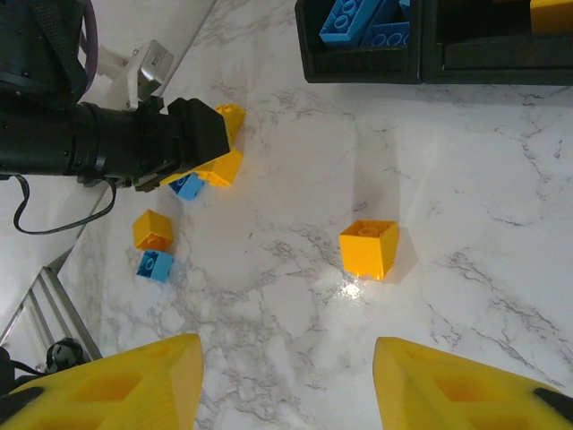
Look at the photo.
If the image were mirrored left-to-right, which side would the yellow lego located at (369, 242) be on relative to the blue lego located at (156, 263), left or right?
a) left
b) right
a)

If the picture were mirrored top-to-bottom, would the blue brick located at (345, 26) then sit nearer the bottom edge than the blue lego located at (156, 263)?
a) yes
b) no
a)

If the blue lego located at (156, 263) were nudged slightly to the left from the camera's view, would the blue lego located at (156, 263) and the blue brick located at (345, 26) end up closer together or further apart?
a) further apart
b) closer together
a)

